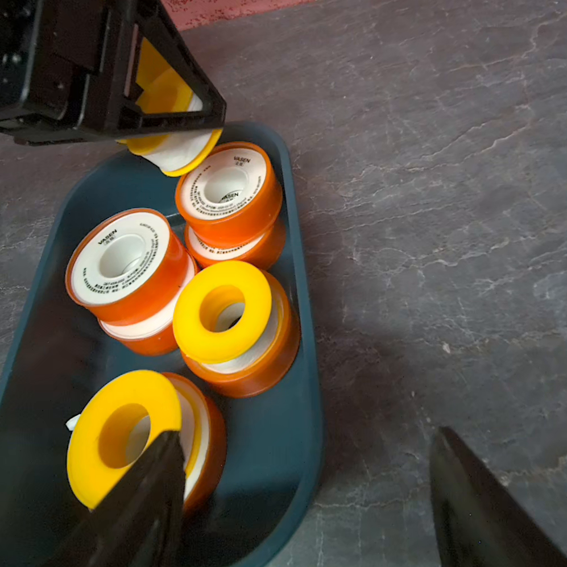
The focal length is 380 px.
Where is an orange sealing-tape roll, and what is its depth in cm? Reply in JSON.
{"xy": [234, 214], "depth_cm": 24.3}
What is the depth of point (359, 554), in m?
0.181
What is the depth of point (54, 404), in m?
0.218
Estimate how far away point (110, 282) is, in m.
0.235
